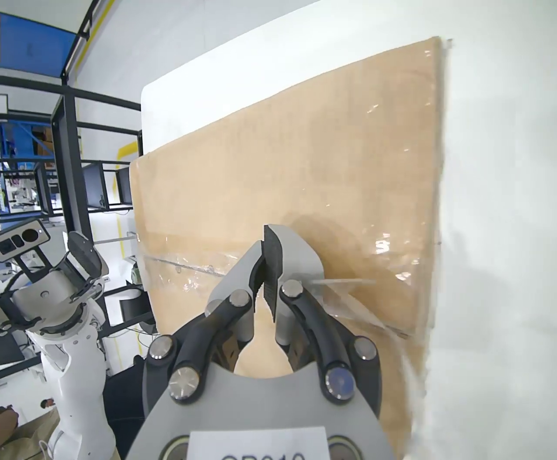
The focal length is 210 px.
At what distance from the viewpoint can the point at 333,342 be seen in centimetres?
6.3

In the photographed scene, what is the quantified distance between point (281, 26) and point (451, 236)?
348 mm

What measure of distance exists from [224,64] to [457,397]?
57.8cm

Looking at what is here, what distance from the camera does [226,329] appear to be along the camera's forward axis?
7.5 cm

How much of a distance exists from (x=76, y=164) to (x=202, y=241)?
668mm

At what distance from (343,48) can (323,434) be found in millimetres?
334

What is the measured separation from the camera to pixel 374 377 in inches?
2.38

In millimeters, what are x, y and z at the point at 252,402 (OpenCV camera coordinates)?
(-5, 46, 55)

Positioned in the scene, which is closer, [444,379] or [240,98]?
[444,379]

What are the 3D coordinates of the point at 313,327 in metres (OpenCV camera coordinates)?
(0.013, 0.031, 0.067)

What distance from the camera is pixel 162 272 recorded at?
0.247 m

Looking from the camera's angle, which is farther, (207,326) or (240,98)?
(240,98)

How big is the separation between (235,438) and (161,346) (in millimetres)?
34

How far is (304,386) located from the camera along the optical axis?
0.189 feet

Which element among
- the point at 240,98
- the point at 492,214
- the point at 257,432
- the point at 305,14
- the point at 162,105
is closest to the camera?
the point at 257,432

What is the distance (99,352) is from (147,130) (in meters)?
0.528

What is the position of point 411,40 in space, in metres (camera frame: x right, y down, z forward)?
(0.144, -0.195, 0.194)

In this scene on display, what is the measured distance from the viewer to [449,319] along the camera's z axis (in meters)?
0.216

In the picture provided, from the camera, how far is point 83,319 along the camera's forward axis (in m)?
0.304

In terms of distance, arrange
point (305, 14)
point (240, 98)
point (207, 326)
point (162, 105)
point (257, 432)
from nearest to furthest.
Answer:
point (257, 432) → point (207, 326) → point (305, 14) → point (240, 98) → point (162, 105)

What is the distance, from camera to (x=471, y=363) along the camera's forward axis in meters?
0.207

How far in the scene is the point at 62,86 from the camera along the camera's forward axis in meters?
0.522

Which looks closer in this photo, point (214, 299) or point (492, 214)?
point (214, 299)
